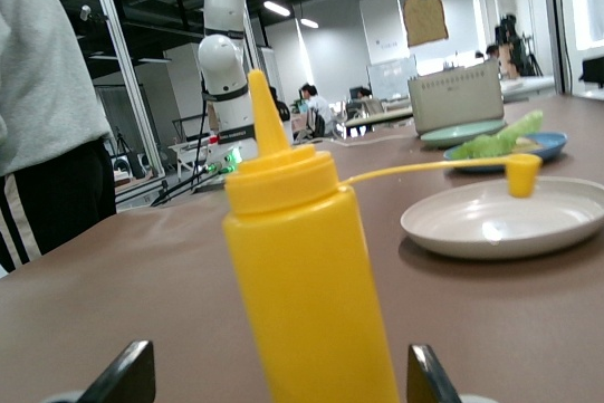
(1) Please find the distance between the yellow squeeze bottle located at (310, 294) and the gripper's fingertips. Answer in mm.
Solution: 41 millimeters
